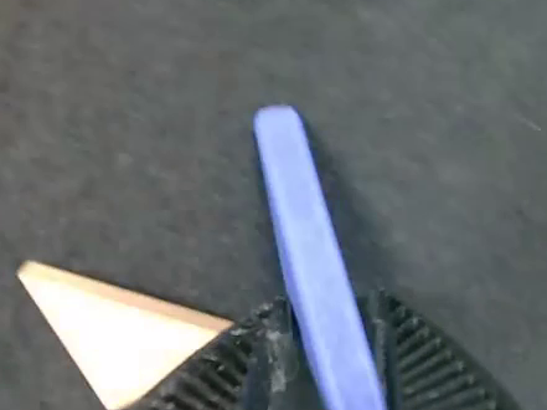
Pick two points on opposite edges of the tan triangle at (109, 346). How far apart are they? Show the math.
True size ≈ 2.4 cm
Endpoints: (95, 392), (127, 289)
Apparent size = sqrt((127 - 95)^2 + (392 - 289)^2) = 108 px
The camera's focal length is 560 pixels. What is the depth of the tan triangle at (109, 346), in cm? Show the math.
Depth = focal length * true size / apparent size = 560 * 2.4 / 108 = 12.4 cm
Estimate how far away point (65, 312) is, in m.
0.12
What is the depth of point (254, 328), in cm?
11.7
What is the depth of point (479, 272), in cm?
14.4
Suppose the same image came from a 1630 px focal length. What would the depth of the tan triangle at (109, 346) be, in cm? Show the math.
Depth = focal length * true size / apparent size = 1630 * 2.4 / 108 = 36.2 cm
